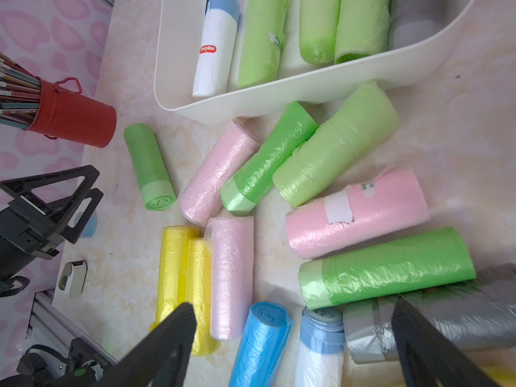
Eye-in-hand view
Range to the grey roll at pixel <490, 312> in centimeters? approx. 16.4 cm
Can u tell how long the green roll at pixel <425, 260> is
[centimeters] approx. 14.5 cm
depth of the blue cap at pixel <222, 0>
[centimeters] approx. 31.5 cm
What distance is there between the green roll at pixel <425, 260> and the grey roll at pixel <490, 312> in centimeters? approx. 5.0 cm
